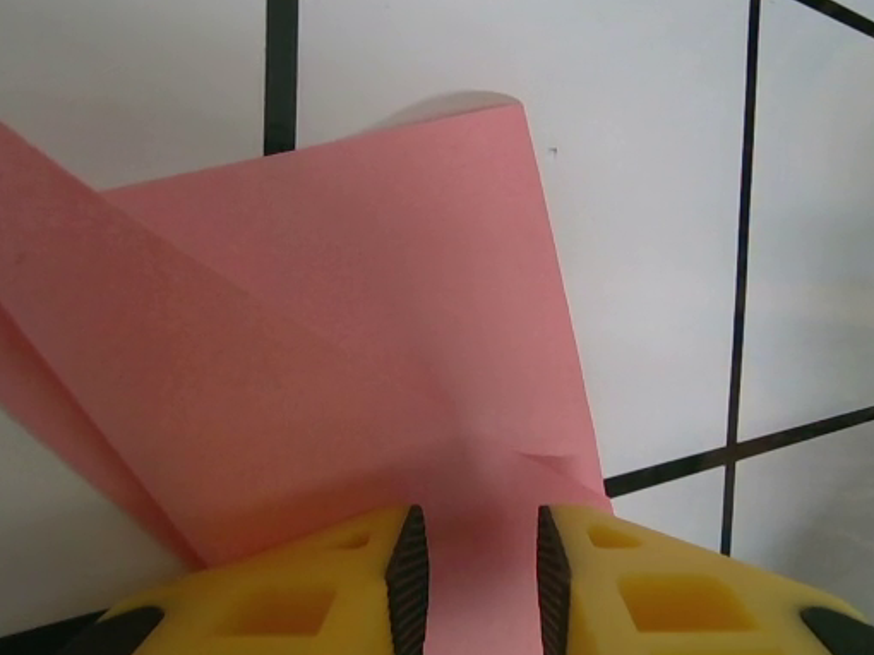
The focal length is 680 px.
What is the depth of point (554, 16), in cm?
10.5
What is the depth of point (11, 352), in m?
0.066
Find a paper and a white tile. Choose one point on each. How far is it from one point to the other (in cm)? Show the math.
Paper: at (311, 338), depth ≈ 8.5 cm
White tile: at (844, 127), depth ≈ 16.4 cm
Offset in the image plane ≈ 12.0 cm
Depth offset = 16.4 - 8.5 = 7.9 cm
Total distance = sqrt(offset in the image plane^2 + depth offset^2) = sqrt(12.0^2 + 7.9^2) = 14.4 cm
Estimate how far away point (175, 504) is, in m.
0.076
